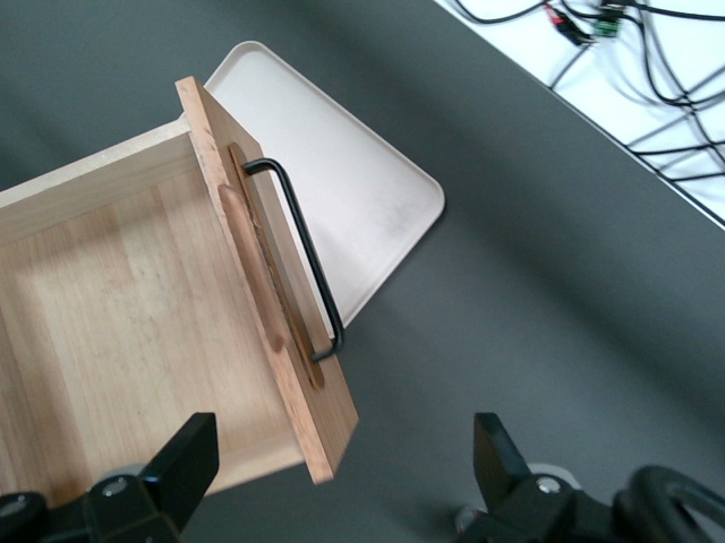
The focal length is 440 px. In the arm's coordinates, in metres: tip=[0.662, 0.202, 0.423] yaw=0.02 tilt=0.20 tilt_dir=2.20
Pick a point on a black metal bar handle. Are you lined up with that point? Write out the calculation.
Black metal bar handle: at (261, 164)
Going straight down, the gripper lands at: (402, 323)
Gap right in the picture ≈ -0.091 m
Gap up in the picture ≈ 0.145 m
Picture right, in the arm's axes = (cos(yaw), sin(yaw)) = (cos(0.02), sin(0.02)) = (1.000, 0.020)
Picture up, in the arm's axes = (-sin(yaw), cos(yaw)) = (-0.020, 1.000)
Move = gap right · picture right + gap up · picture up = -0.091 · (1.000, 0.020) + 0.145 · (-0.020, 1.000) = (-0.094, 0.143) m
New position = tip + move = (0.662, 0.202) + (-0.094, 0.143) = (0.568, 0.345) m
Distance to move = √((-0.094)² + 0.143²) = 0.171 m
Lined up (within 0.02 m)? 0.171 ≥ 0.02, so no
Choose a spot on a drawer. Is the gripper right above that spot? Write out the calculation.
Drawer: at (156, 294)
Going straight down, the gripper lands at: (402, 323)
Gap right in the picture ≈ -0.218 m
Gap up in the picture ≈ 0.046 m
Picture right, in the arm's axes = (cos(yaw), sin(yaw)) = (cos(0.02), sin(0.02)) = (1.000, 0.020)
Picture up, in the arm's axes = (-sin(yaw), cos(yaw)) = (-0.020, 1.000)
Move = gap right · picture right + gap up · picture up = -0.218 · (1.000, 0.020) + 0.046 · (-0.020, 1.000) = (-0.219, 0.042) m
New position = tip + move = (0.662, 0.202) + (-0.219, 0.042) = (0.443, 0.244) m
Distance to move = √((-0.219)² + 0.042²) = 0.223 m
Lined up (within 0.02 m)? 0.223 ≥ 0.02, so no
